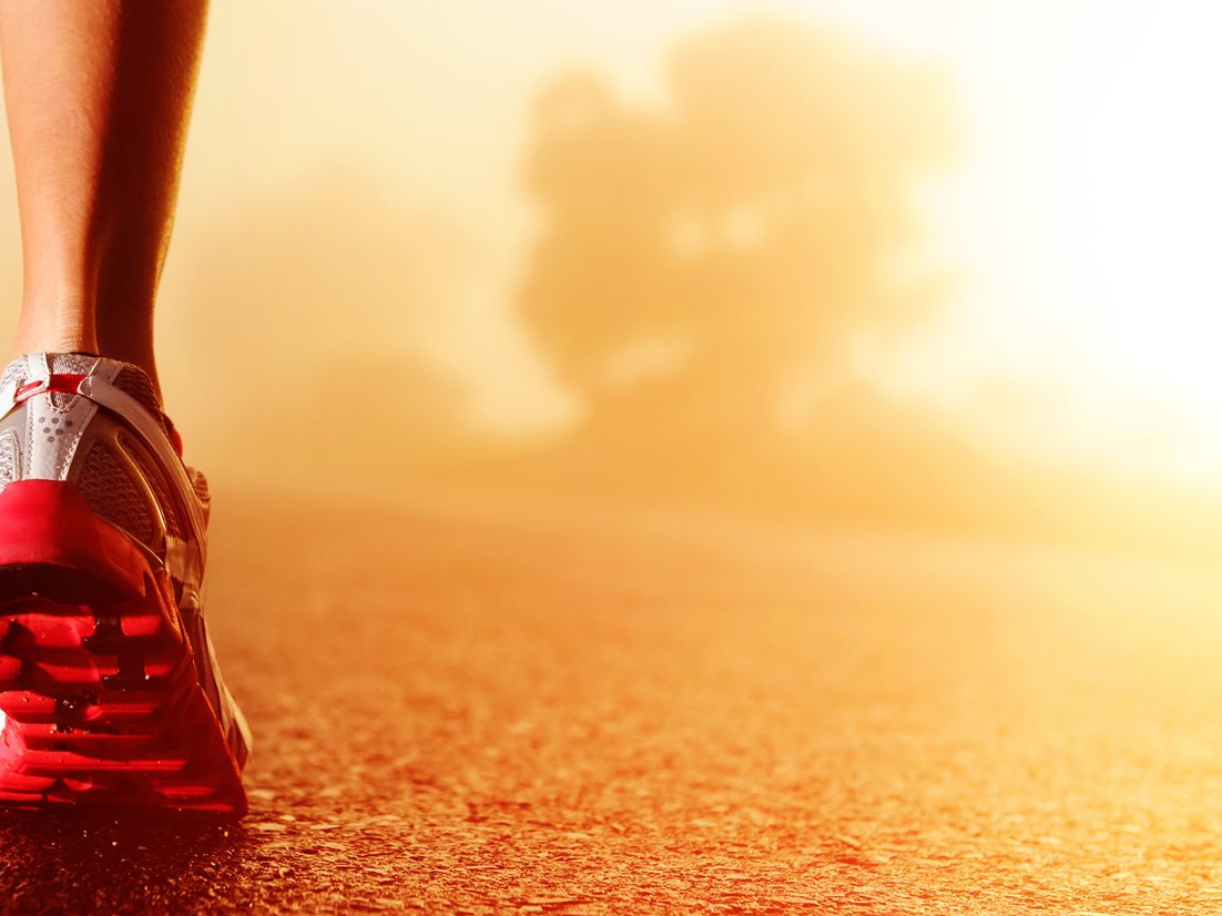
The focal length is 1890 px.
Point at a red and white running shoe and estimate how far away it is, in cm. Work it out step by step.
Pixel: (87, 600)
Edge pixels: (43, 353), (120, 804)
Size in the image = √((120 − 43)² + (804 − 353)²) = 458 px
True size ≈ 18.5 cm
Depth = focal length × true size ÷ size in the image = 1890 × 18.5 ÷ 458 = 76.3 cm
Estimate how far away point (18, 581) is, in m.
0.720
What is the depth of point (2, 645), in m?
0.733
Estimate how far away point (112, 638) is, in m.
0.736
